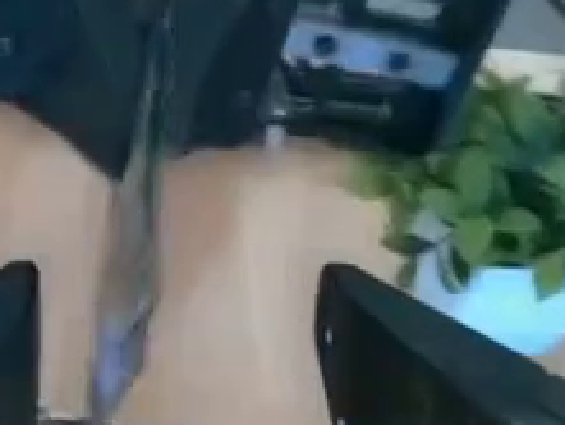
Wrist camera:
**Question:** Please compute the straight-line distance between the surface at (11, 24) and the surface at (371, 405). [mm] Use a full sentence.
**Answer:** Measured in 3D, the distance from the surface at (11, 24) to the surface at (371, 405) is 139 mm.

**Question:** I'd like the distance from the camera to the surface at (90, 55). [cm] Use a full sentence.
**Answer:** Relative to the camera, the surface at (90, 55) sits at a depth of 16.2 cm.

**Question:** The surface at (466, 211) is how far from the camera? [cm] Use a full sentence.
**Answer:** In this image, the depth of the surface at (466, 211) is roughly 38.3 cm.

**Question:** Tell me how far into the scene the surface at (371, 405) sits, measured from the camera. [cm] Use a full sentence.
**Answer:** The distance between the lens and the surface at (371, 405) is 9.5 cm.

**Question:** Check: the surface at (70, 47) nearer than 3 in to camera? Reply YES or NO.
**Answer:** NO.

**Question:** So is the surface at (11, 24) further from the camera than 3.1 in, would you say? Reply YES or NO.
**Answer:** YES.

